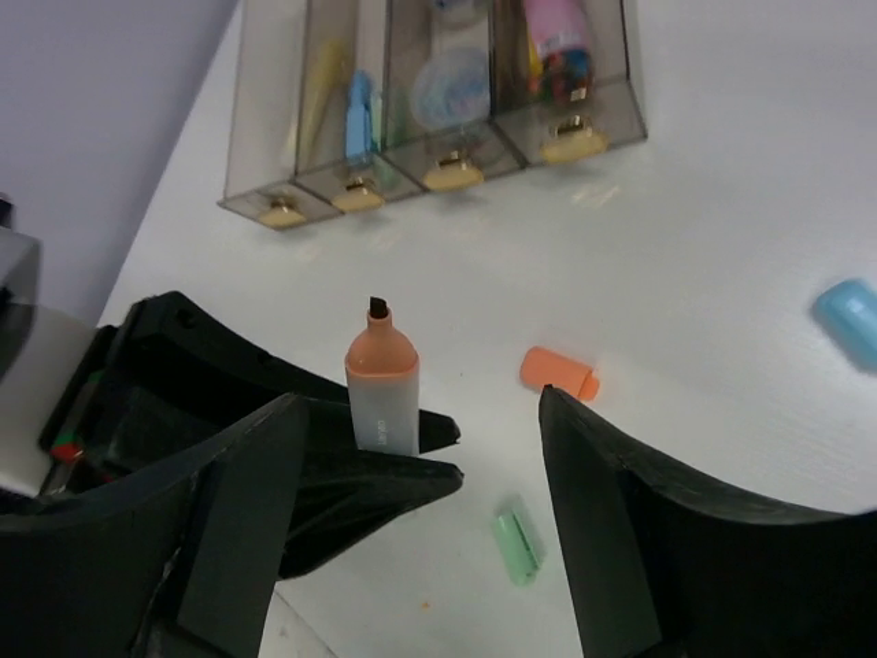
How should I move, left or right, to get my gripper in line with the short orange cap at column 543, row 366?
Right
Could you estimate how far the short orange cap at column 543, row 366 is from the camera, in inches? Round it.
Approximately 13 inches
